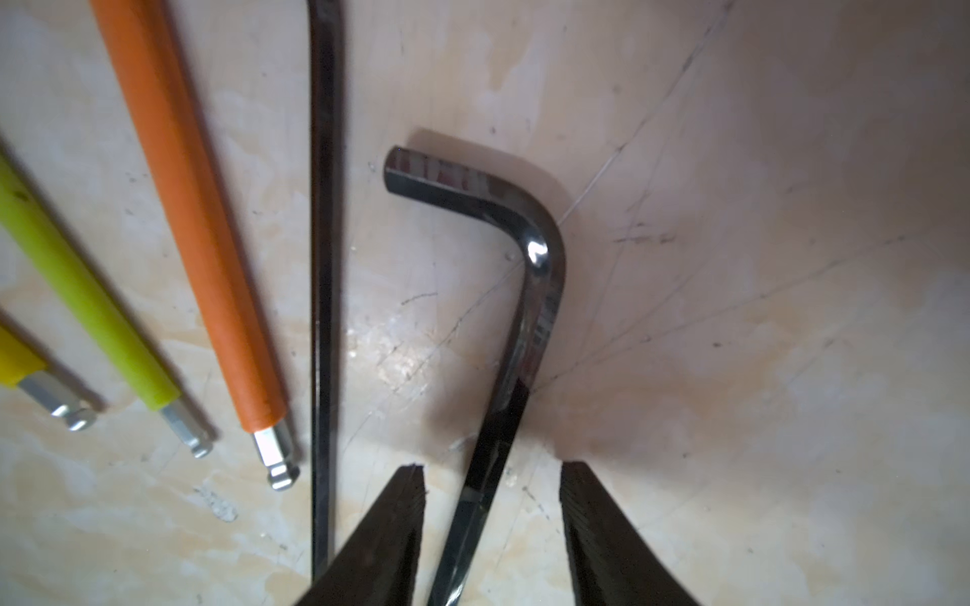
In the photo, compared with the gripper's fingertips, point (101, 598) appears lower.
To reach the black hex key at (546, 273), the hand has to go right.
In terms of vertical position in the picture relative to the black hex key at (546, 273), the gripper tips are further down.
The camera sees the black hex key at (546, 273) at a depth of 0.083 metres.
